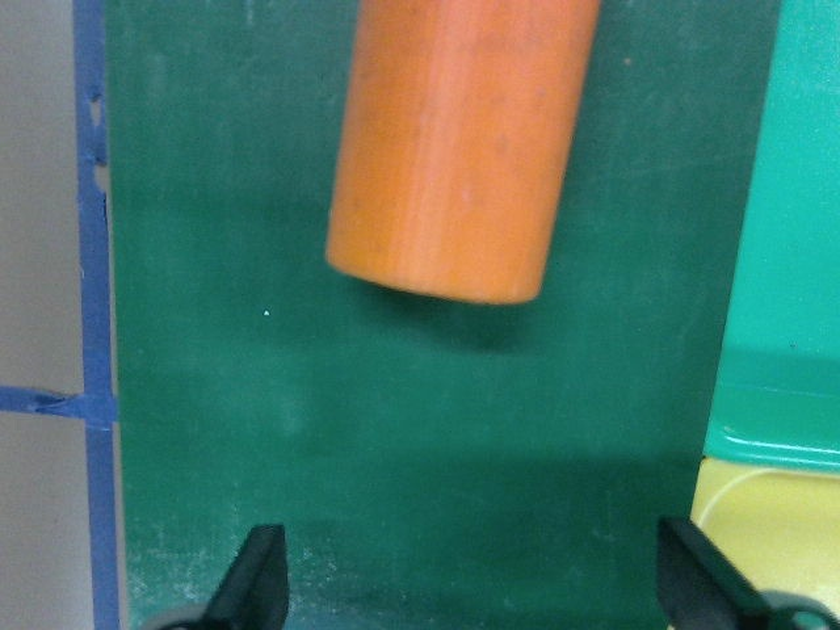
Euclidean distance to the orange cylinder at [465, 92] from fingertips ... 111 millimeters
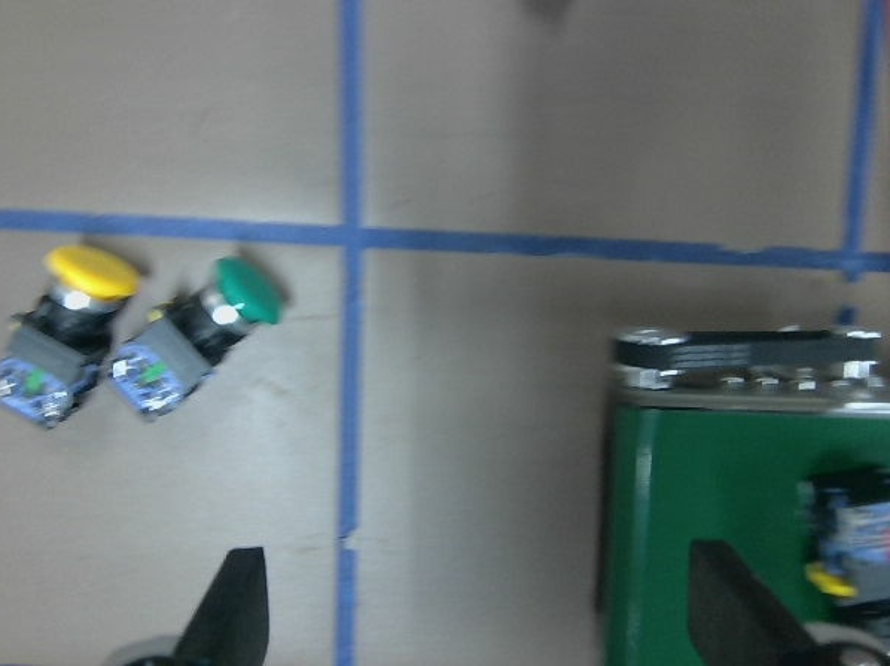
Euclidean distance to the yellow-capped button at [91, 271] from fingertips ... 245 millimeters
